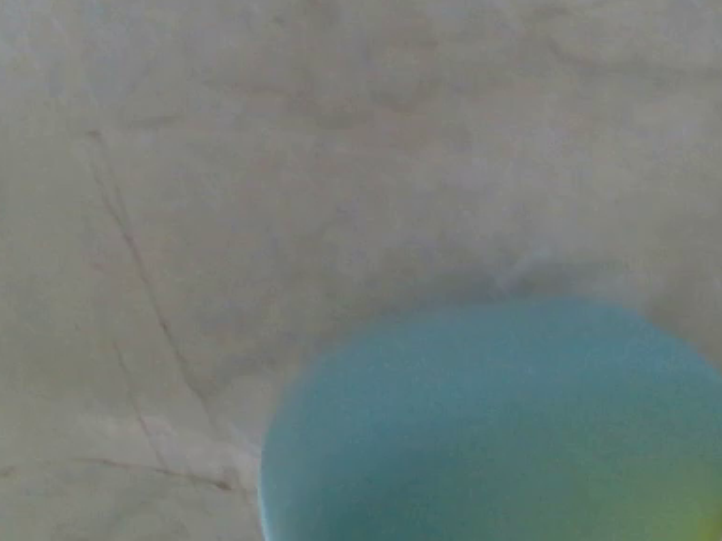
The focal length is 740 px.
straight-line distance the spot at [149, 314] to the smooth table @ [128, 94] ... 32 mm
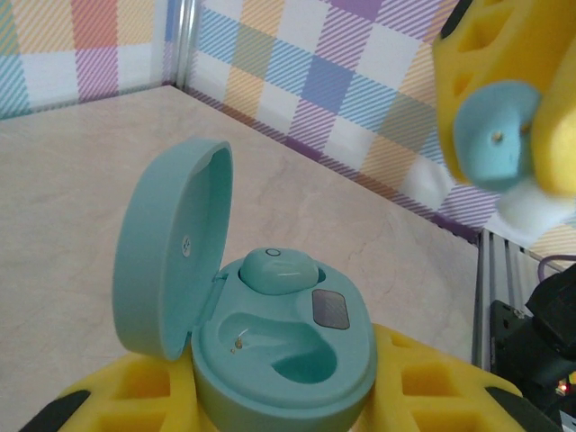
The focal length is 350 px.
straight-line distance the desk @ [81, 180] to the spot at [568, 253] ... 806 mm
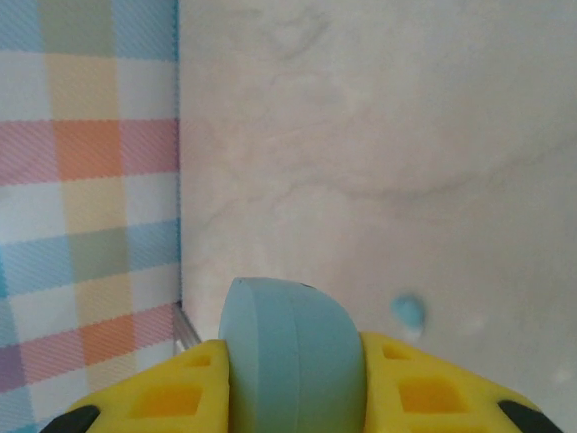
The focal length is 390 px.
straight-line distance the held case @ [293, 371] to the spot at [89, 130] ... 589 mm
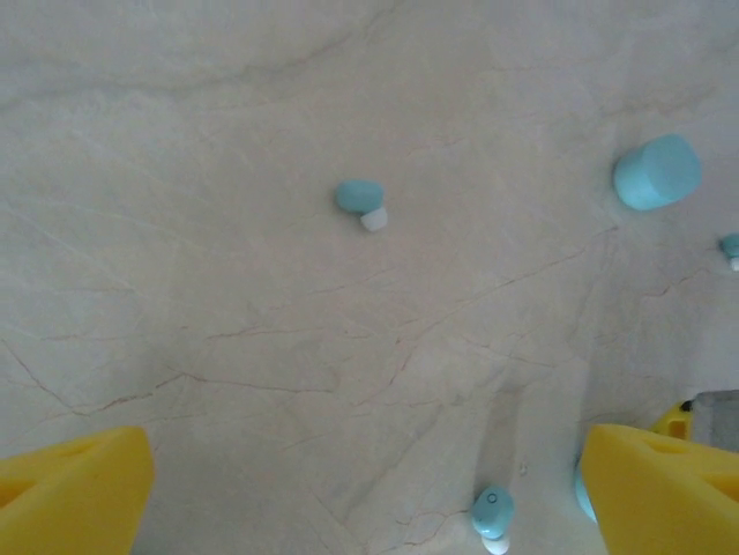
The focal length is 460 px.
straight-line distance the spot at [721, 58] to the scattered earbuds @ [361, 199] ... 386 mm
